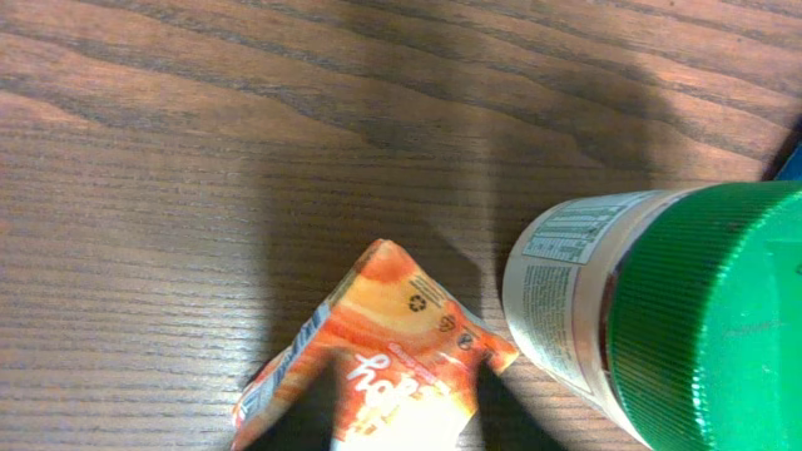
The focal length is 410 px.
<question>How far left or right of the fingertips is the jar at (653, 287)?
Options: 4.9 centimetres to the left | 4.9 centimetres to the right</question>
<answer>4.9 centimetres to the right</answer>
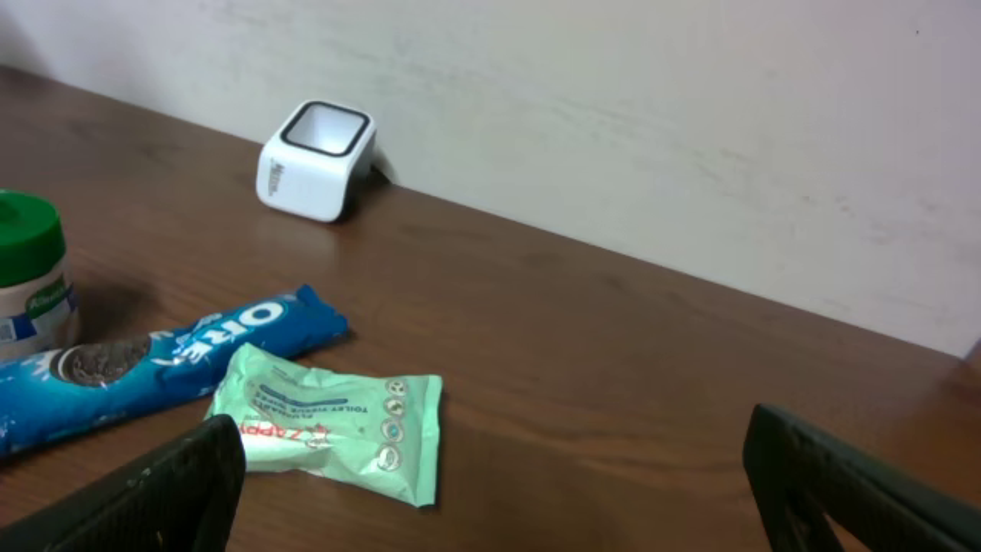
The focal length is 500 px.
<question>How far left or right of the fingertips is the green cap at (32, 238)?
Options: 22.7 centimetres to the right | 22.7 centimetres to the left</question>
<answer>22.7 centimetres to the left</answer>
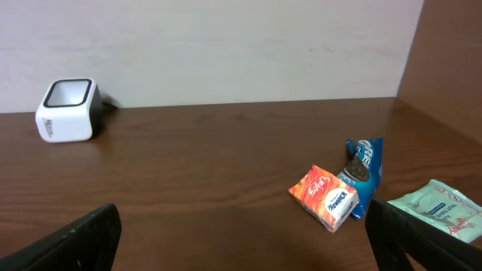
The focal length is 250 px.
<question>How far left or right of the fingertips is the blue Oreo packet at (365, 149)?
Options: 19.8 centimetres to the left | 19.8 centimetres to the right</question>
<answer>19.8 centimetres to the right</answer>
